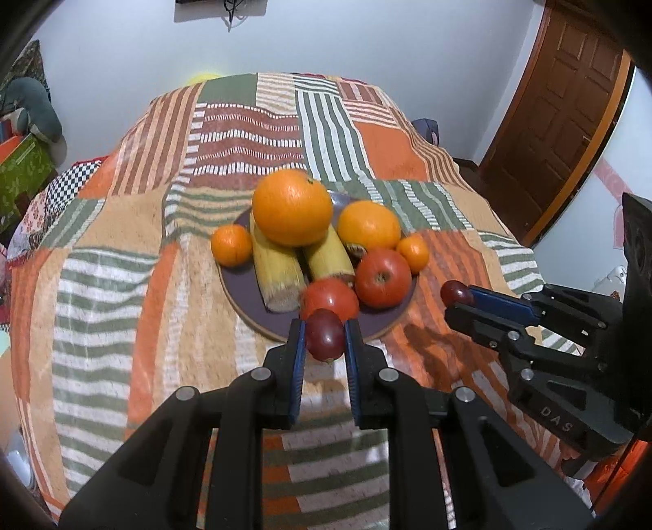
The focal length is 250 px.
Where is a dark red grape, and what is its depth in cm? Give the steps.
Pixel: (324, 334)
Endpoints: (325, 308), (326, 362)
Apparent span = sqrt((326 - 325)**2 + (362 - 308)**2) = 54 px
True span ~ 2.6 cm
Distance from the camera = focal length * true span / apparent span = 250 * 2.6 / 54 = 12.0 cm
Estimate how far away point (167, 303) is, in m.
0.192
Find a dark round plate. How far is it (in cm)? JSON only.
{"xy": [244, 294], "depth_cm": 19.6}
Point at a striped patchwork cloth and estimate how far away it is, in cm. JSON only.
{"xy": [122, 285], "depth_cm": 19.0}
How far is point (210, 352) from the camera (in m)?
0.167
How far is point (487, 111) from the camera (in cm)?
143.3
